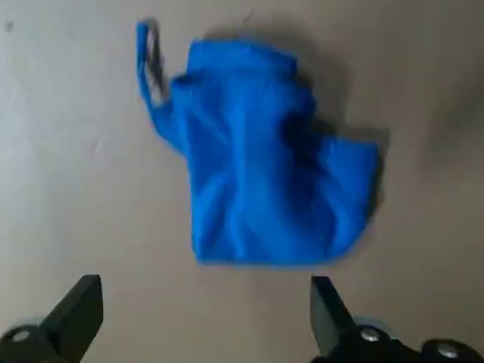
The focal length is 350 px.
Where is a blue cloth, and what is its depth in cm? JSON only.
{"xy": [280, 191], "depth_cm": 18.5}
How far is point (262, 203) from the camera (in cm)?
19.1
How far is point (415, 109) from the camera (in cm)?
19.8
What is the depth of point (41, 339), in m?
0.094
